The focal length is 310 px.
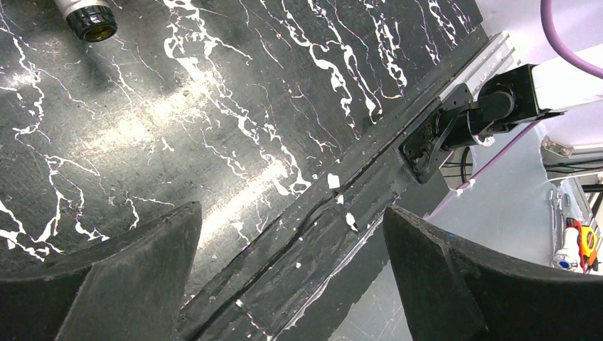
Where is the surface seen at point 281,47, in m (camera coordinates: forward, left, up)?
(0.364, 0.017, 0.150)

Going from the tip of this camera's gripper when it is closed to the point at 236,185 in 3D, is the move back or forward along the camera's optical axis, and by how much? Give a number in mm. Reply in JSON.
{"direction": "forward", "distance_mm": 178}

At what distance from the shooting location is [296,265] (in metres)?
0.36

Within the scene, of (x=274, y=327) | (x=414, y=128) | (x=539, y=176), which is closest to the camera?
(x=274, y=327)

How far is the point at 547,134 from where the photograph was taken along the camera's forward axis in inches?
26.01

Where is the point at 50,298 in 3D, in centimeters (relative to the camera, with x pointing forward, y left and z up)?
(5.9, 4.7, -2.4)

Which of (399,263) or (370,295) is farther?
(370,295)

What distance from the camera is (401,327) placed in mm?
423

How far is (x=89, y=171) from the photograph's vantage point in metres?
0.27

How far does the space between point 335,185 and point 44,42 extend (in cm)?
32.1

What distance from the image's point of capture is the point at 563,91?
0.33 meters

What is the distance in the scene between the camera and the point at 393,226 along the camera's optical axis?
0.436ft

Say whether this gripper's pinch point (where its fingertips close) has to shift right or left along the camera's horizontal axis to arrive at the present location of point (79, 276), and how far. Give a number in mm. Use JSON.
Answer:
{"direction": "left", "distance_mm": 45}

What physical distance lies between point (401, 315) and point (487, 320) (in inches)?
15.95

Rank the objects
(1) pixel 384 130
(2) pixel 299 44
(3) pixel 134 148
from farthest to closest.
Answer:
1. (1) pixel 384 130
2. (2) pixel 299 44
3. (3) pixel 134 148

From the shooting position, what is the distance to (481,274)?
0.233 ft

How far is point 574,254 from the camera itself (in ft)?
1.99

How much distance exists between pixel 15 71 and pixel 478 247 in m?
0.34

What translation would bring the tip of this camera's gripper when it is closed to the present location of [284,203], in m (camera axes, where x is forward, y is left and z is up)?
(0.203, 0.011, -0.017)

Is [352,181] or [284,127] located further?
[352,181]

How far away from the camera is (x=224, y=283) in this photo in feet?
1.04

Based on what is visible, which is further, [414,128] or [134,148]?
[414,128]

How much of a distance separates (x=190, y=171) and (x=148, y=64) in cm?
11.0

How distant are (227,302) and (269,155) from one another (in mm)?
163

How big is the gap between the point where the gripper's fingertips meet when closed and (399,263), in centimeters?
5.4

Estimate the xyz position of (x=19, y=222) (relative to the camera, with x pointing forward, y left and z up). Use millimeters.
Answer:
(241, 219, -39)

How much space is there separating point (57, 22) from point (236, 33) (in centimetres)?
16.1
